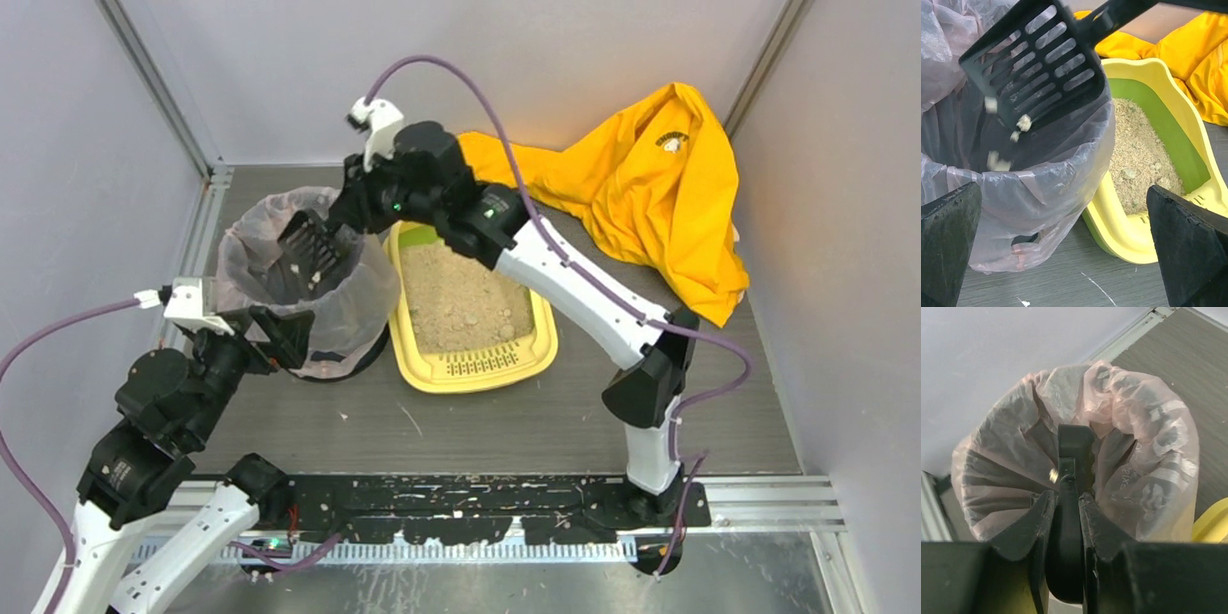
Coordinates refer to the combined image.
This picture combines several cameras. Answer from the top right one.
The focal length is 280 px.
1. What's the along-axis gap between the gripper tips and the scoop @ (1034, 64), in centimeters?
Roughly 13.8 cm ahead of the tips.
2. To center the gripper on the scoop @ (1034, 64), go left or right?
Left, that's it.
